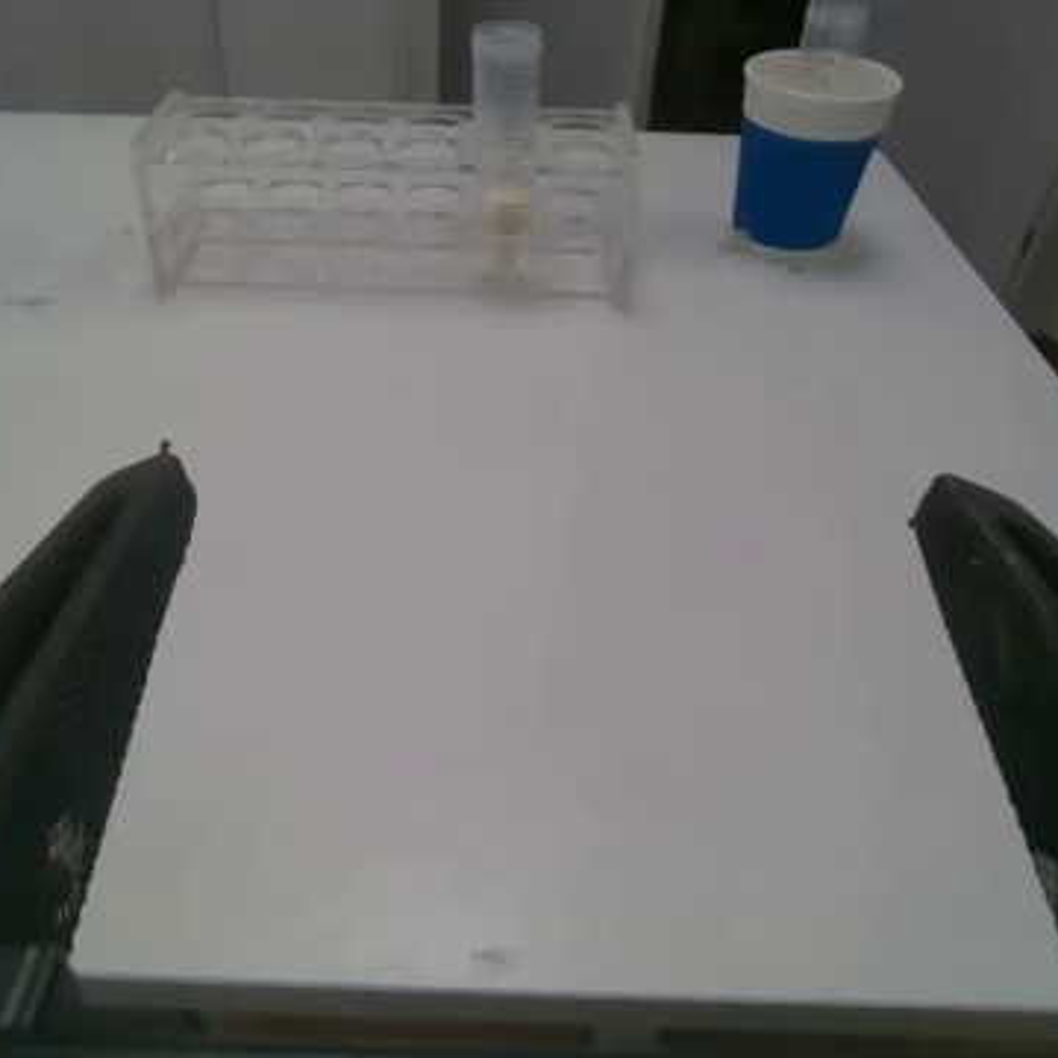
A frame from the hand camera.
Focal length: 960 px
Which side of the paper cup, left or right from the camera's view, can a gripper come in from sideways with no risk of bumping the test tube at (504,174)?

right

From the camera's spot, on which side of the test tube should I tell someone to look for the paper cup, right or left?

right

